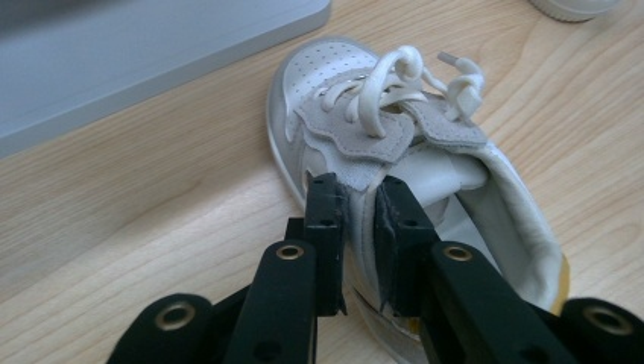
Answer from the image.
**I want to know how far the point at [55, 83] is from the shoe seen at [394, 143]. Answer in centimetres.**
18.3 centimetres

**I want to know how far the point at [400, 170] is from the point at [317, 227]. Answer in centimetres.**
4.4 centimetres

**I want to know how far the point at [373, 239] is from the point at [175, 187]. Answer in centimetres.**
11.3 centimetres

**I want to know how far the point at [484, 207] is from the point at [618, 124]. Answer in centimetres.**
13.7 centimetres

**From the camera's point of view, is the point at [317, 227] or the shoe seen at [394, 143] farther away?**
The shoe seen at [394, 143]

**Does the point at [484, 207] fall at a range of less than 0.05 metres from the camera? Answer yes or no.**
No

